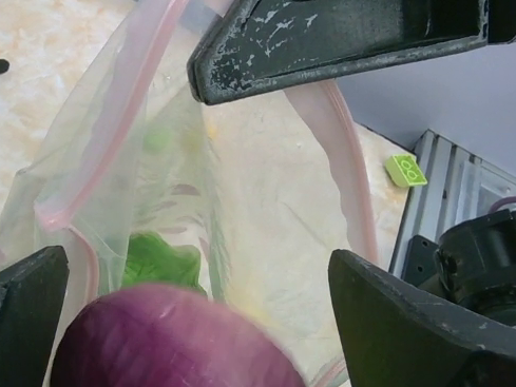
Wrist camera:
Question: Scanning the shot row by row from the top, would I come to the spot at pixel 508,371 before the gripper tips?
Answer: No

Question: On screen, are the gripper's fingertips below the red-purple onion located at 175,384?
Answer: No

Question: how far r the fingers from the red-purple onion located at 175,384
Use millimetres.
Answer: About 51mm

